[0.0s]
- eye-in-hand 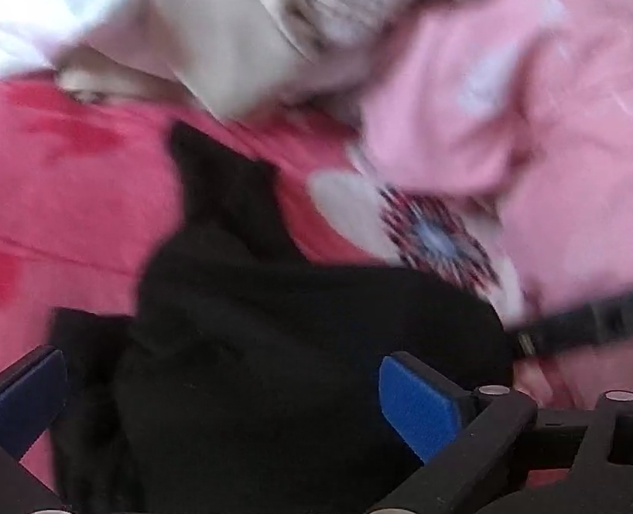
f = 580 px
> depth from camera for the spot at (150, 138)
41.2 centimetres
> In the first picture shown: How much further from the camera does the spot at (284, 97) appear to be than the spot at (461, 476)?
39.3 centimetres
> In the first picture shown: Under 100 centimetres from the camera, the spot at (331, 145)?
yes
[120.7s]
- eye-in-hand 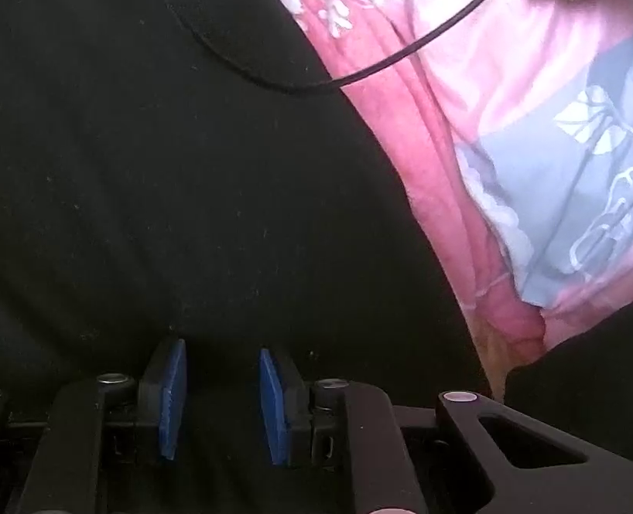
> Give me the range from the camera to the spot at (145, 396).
10.1 centimetres
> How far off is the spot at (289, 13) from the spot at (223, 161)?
10.8 centimetres
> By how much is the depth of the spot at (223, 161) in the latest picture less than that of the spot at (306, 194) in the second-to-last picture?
26.9 centimetres
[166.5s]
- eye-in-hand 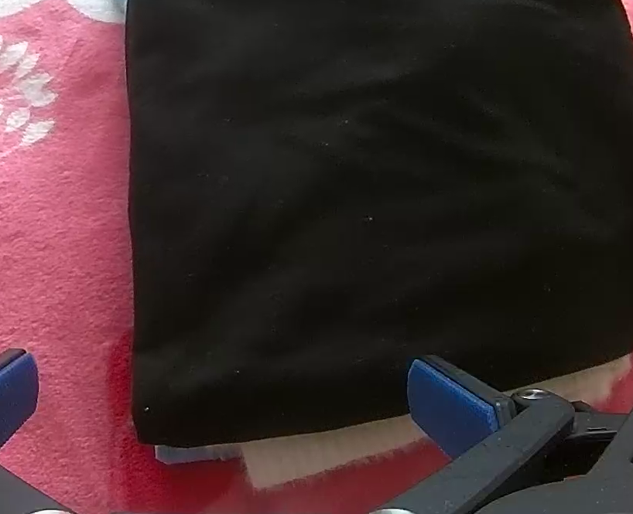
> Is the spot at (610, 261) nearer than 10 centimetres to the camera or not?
no
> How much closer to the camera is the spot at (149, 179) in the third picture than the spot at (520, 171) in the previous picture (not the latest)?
13.8 centimetres
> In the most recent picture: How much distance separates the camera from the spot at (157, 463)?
18.7 centimetres
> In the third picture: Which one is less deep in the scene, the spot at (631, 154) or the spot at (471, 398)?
the spot at (471, 398)
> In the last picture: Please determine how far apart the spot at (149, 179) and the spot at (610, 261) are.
17.5 centimetres
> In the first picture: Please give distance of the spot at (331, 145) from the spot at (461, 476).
47.0 centimetres
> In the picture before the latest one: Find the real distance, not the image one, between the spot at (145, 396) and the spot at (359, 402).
3.9 centimetres
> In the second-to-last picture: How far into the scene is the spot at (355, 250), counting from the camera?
22.1 centimetres
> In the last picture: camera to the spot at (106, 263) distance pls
21.4 centimetres
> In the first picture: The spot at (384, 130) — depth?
50.1 centimetres
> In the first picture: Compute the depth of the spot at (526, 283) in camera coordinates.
50.2 centimetres
